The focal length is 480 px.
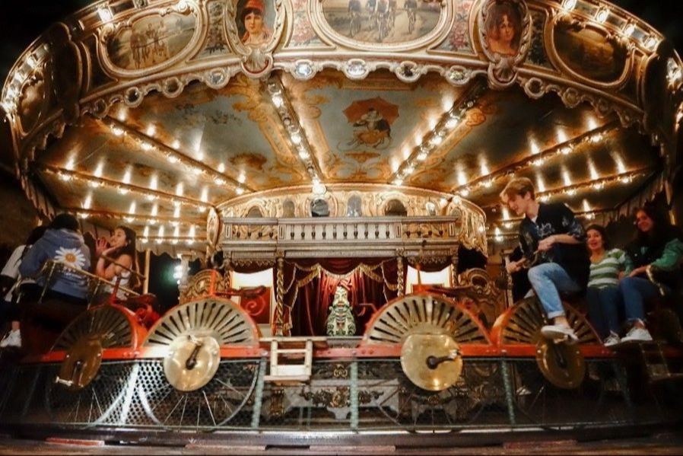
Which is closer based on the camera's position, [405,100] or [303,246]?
[405,100]

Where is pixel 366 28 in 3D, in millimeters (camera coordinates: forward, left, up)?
(6492, -342, 2674)

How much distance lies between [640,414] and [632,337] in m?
0.67

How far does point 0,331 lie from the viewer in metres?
5.98

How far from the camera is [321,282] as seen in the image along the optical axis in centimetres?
1159

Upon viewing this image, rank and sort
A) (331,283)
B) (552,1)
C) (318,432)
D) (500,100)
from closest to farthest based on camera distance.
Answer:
(318,432) → (552,1) → (500,100) → (331,283)

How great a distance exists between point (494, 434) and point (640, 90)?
5.47 metres

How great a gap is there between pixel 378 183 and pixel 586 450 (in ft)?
26.7

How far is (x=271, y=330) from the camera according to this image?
1005 cm

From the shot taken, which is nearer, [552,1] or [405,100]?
[552,1]

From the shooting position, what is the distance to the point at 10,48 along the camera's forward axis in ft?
22.5

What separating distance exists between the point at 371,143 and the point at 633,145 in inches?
184

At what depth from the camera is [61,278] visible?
5.78 metres

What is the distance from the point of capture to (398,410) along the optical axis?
4.27m

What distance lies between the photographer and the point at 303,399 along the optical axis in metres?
4.84

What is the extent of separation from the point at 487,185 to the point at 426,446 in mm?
8034

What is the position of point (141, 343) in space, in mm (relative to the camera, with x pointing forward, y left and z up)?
(4516, 1864, -1079)

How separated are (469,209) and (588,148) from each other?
3236mm

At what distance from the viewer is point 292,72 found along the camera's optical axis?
6711mm

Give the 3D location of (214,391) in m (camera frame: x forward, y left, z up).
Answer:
(4.68, 1.23, -1.58)

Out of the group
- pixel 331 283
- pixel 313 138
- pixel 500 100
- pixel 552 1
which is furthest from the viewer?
pixel 331 283

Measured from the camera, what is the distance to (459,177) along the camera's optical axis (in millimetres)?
10789

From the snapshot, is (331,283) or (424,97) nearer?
(424,97)
